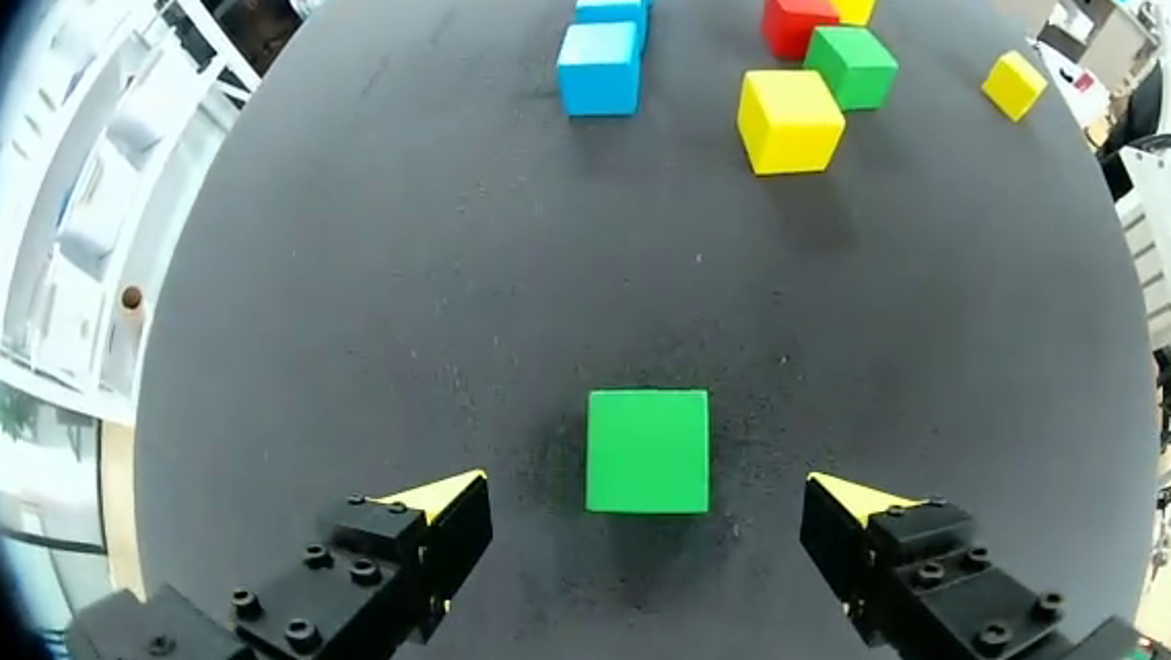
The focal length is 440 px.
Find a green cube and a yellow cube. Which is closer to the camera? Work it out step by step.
Green cube: at (646, 434), depth ≈ 10.8 cm
Yellow cube: at (792, 120), depth ≈ 13.5 cm
Compare the depths: 10.8 < 13.5
Answer: green cube
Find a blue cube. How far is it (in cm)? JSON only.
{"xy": [598, 64], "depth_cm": 14.7}
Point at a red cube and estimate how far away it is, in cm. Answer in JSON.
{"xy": [796, 11], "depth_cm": 15.6}
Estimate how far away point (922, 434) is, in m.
0.128
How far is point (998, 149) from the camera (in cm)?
16.4
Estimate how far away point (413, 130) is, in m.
0.181
